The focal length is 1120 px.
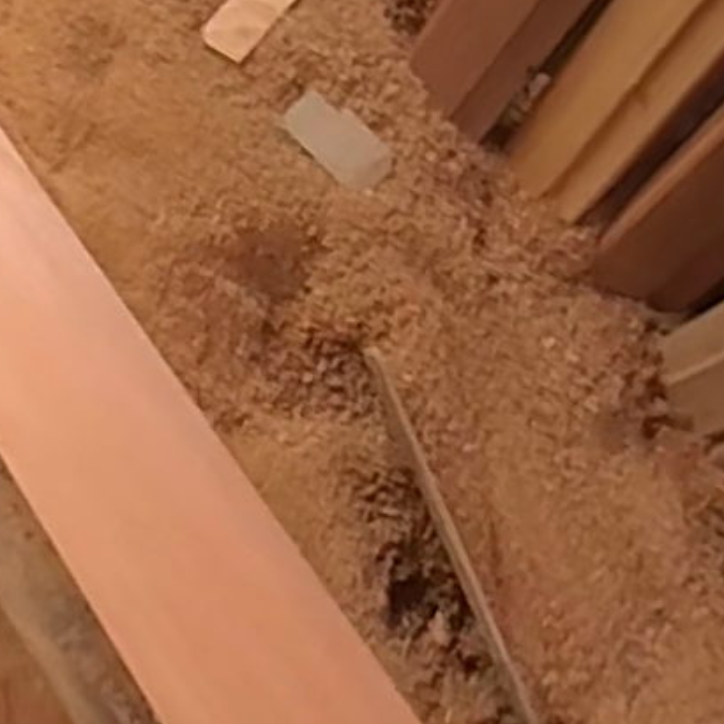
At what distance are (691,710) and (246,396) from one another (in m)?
0.461

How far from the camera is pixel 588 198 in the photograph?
40.44 inches

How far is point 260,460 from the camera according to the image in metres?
0.966

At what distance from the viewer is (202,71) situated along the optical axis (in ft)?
3.248

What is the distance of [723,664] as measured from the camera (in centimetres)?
104.1

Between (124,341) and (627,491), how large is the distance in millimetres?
494

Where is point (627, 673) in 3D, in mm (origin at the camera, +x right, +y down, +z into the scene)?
(223, 265, 1038)

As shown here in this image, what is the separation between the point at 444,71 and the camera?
1.021 meters

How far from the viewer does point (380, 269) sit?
1003 mm

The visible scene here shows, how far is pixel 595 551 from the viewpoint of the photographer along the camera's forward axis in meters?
1.029

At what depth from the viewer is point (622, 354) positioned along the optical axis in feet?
3.470

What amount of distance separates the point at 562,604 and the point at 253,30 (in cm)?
57.5

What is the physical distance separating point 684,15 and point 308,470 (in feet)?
1.544

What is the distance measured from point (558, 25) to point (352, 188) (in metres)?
0.221

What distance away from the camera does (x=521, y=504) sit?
1031mm

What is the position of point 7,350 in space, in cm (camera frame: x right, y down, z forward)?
(-25.3, -0.8, 77.9)

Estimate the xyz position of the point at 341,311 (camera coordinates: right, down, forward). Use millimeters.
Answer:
(-20, -46, 1009)
